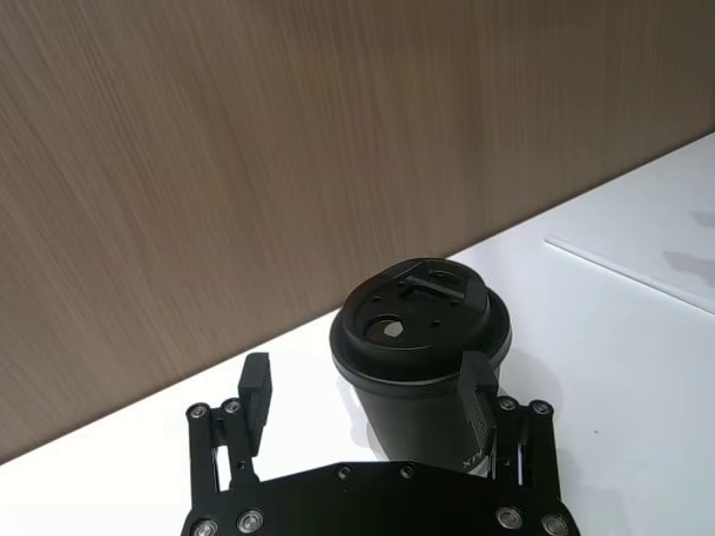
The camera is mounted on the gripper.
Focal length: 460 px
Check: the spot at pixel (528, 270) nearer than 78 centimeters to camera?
Yes.
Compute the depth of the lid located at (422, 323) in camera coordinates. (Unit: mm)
207 millimeters.
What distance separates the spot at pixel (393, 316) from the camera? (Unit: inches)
8.4 inches.
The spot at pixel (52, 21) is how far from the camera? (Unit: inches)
9.9 inches.
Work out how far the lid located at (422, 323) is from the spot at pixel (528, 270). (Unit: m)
0.239 meters.
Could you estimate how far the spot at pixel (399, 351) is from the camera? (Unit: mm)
188 millimeters.
